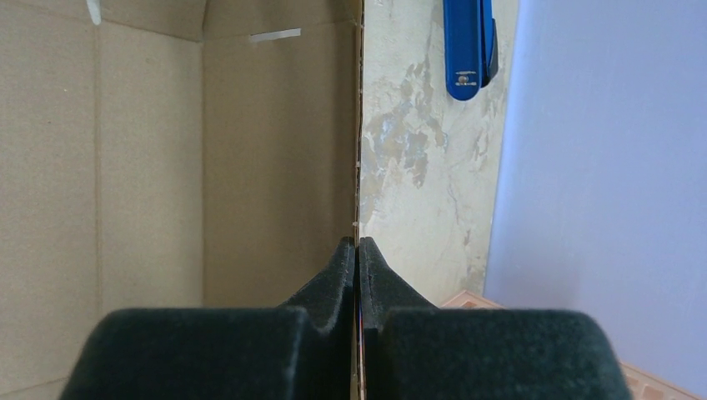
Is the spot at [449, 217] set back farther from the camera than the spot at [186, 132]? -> Yep.
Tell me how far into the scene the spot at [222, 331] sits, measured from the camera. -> 3.3 centimetres.
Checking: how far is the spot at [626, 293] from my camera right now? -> 46.2 centimetres.
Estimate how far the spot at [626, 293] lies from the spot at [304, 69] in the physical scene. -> 49.8 centimetres.
